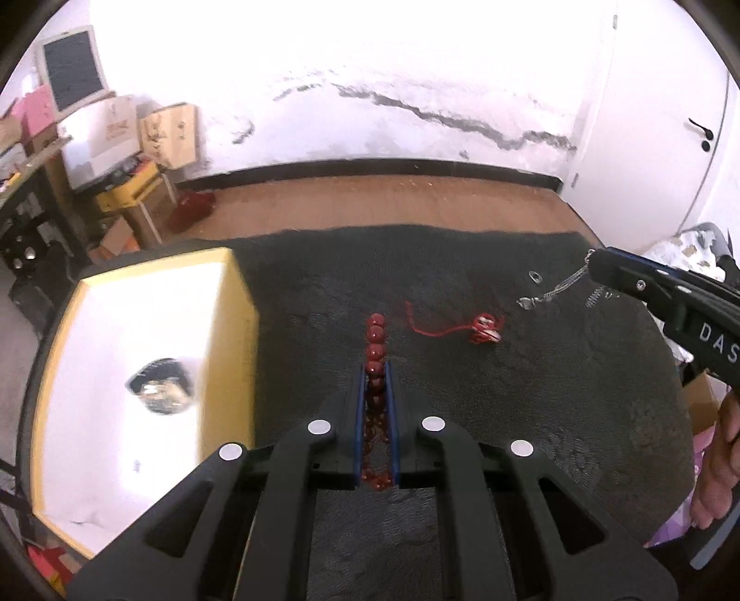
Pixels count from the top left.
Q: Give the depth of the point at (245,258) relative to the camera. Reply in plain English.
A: The point at (245,258) has a depth from the camera of 40.0 cm.
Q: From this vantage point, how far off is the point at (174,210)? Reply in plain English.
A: The distance from the camera to the point at (174,210) comes out to 117.8 cm.
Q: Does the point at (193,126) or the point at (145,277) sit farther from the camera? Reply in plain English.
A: Between the point at (193,126) and the point at (145,277), the greater distance from the camera belongs to the point at (193,126).
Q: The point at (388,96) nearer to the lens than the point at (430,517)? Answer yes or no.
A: No.
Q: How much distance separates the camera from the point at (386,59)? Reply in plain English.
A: The point at (386,59) is at a depth of 100.3 cm.
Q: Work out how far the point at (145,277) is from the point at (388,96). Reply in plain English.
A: In the real scene, the point at (145,277) and the point at (388,96) are separated by 139.4 cm, point to point.
